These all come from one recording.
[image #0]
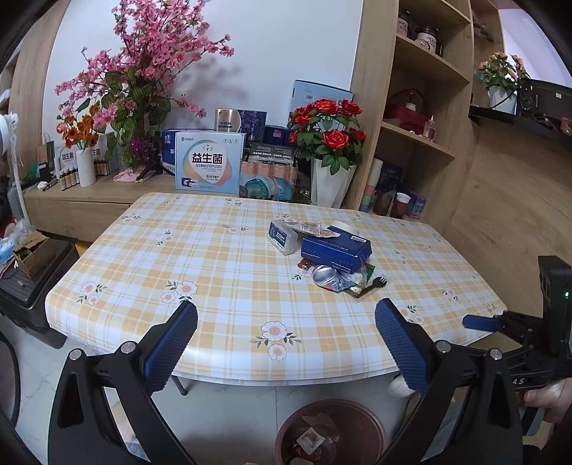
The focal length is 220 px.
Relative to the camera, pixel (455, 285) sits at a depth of 481 mm.
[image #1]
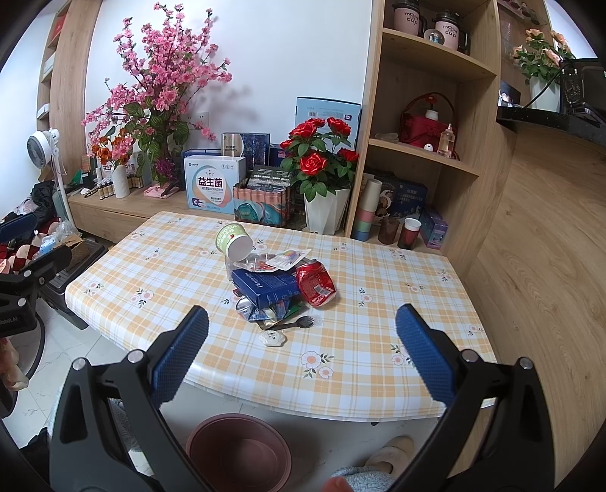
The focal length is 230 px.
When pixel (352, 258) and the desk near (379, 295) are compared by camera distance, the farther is pixel (352, 258).
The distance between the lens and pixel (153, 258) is 605 mm.
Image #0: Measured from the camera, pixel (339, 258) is 407 mm away.
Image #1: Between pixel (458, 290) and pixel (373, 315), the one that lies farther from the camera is pixel (458, 290).
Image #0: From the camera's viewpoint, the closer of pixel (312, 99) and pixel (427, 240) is pixel (427, 240).
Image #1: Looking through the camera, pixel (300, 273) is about 506 mm away.
